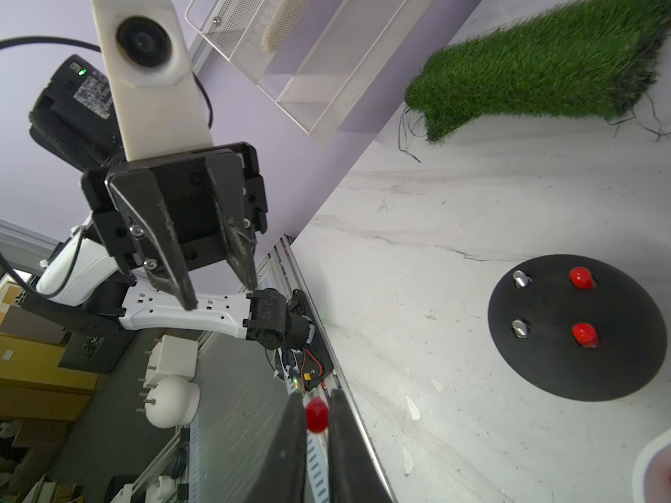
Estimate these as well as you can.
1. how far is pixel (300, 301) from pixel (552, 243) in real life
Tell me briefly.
About 44.7cm apart.
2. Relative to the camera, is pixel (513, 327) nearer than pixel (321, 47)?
Yes
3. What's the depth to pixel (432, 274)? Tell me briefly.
That's 45.5cm.
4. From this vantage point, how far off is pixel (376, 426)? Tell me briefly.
Estimated at 42.0cm.
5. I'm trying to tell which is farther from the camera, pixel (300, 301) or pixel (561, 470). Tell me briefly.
It's pixel (300, 301).
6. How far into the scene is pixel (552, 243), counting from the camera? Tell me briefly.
36.5cm or so.
